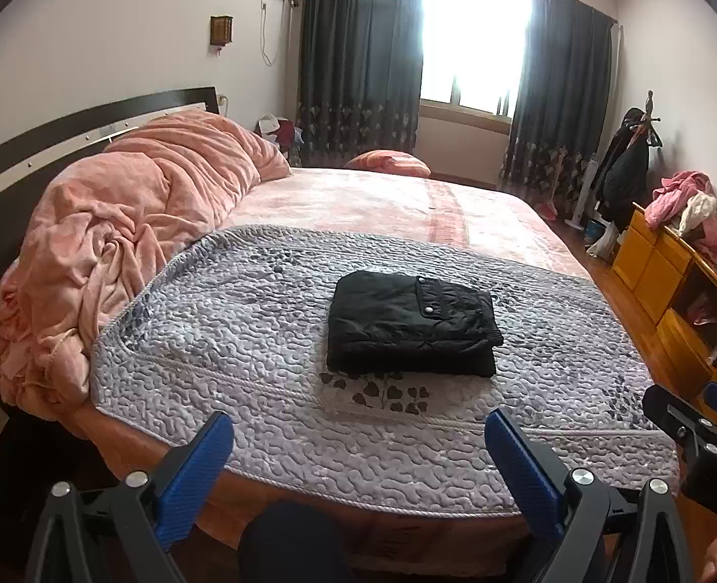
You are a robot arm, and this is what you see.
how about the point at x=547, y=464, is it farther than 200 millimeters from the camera No.
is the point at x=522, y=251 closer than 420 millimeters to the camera No.
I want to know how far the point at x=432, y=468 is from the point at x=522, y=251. 898 millimeters.
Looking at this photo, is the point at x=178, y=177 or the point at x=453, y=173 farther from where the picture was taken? The point at x=453, y=173.
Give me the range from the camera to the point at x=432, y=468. 415 millimeters.
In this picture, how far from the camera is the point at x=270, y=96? 2530 millimeters.
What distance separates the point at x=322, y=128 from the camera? 3036 millimeters.
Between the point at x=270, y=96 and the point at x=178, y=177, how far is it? 2333 millimeters.
